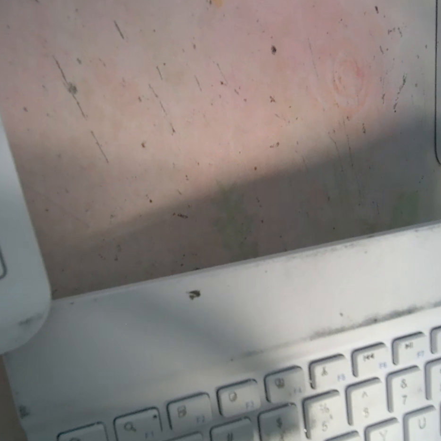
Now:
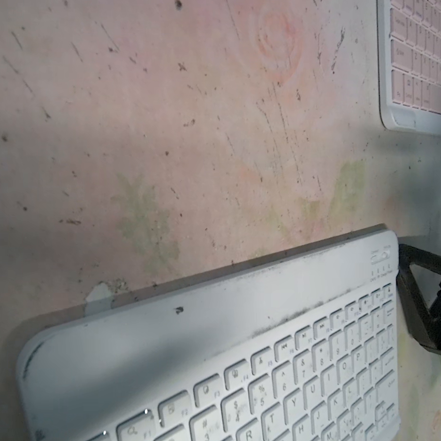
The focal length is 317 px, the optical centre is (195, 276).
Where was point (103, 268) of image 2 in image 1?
[200, 258]
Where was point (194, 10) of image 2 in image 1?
[285, 55]
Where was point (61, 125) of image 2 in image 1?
[181, 138]
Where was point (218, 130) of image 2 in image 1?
[296, 153]
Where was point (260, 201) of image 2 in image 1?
[326, 218]
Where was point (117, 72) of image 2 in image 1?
[224, 100]
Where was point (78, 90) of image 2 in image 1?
[196, 112]
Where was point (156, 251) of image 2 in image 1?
[240, 250]
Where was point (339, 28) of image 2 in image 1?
[401, 73]
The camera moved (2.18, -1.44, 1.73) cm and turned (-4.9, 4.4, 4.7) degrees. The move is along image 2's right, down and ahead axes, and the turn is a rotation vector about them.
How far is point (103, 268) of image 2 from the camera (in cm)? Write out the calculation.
In image 1: (200, 258)
Lens distortion: small
Corrected for the turn = (200, 258) rotated by (4.9, -4.4, -4.7) degrees = (173, 231)
Parallax in x = 173 - 103 = 70 px
Pixels from centre = 173 - 195 = -22 px
Depth = (focal length * move right - pixels from centre * move ahead) / parallax = (317 * 2.18 - (-22) * 1.73) / 70 = (691.06 - (-38.06)) / 70 = 729.12 / 70 = 10.4 cm
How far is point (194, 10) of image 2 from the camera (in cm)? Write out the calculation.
In image 1: (285, 55)
Lens distortion: small, but non-square pixels can throw off triangulation
Depth ≈ 11.8 cm
